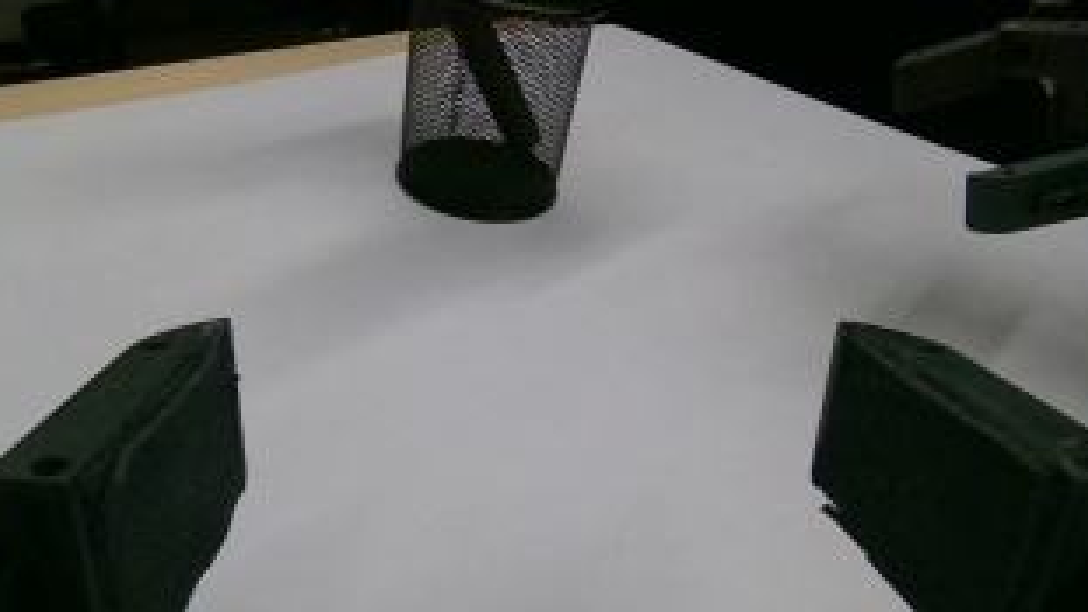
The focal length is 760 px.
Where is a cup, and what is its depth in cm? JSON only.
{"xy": [505, 15], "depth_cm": 30.3}
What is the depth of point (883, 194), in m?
0.472
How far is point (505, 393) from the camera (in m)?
0.269
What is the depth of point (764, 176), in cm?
46.3
